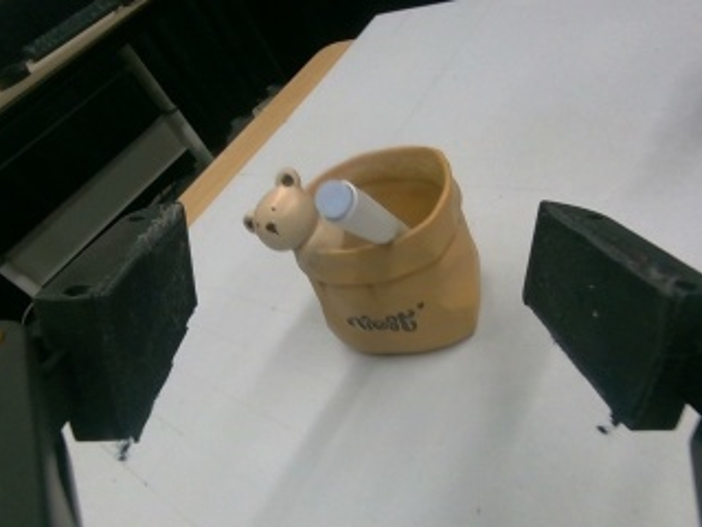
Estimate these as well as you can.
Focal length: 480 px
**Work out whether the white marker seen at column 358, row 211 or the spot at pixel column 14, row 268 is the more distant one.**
spot at pixel column 14, row 268

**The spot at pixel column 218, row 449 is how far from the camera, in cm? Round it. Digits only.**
24

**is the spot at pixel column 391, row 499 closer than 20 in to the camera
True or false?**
True

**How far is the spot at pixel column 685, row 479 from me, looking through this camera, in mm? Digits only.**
162

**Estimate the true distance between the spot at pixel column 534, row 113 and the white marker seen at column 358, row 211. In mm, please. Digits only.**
245

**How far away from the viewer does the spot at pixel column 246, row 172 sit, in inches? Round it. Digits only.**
17

